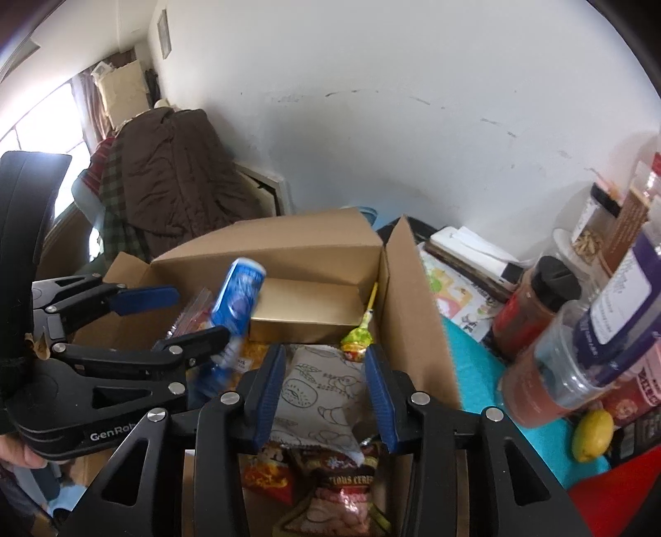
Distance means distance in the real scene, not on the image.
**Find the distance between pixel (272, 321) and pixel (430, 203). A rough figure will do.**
~32 cm

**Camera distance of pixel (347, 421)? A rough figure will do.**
~14 cm

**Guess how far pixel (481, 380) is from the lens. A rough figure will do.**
~21 cm

